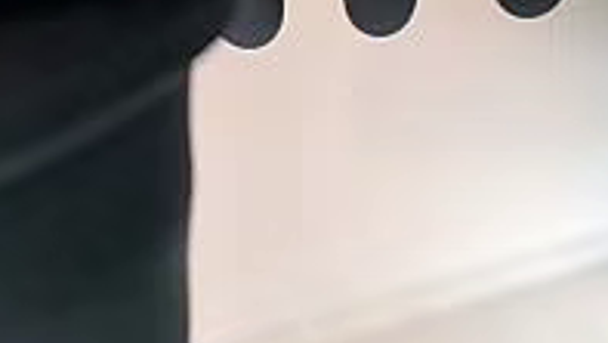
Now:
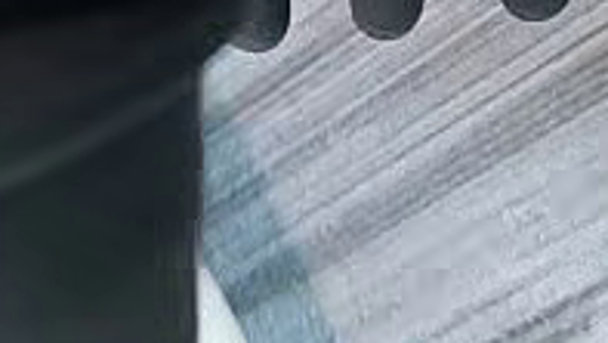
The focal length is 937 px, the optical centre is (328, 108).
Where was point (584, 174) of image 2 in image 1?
out of view
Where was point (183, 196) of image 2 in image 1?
on the gripper
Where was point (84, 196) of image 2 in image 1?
on the gripper
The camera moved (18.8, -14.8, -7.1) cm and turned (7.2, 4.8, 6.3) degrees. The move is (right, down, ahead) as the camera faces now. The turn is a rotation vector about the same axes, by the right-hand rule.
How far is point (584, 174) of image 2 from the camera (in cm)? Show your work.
Same point in image 1: out of view, so can't triangulate
Depth by eye ≈ 58.5 cm
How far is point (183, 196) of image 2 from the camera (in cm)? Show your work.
Same point in image 1: it moves with the camera, so can't triangulate
Depth by eye ≈ 7.5 cm
